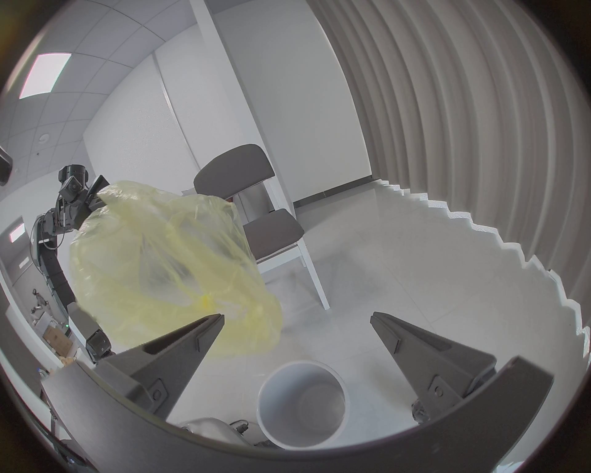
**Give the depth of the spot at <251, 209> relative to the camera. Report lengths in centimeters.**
That's 121.9 cm.

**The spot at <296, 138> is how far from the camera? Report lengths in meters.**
Roughly 1.684 m.

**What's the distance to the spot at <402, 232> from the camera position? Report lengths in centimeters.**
Its depth is about 96.2 cm.

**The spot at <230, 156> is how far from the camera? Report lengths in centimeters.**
I'd say 69.2 cm.

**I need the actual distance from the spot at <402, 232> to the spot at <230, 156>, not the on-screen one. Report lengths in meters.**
1.136 m or so.

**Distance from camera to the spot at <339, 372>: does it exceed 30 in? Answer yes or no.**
no

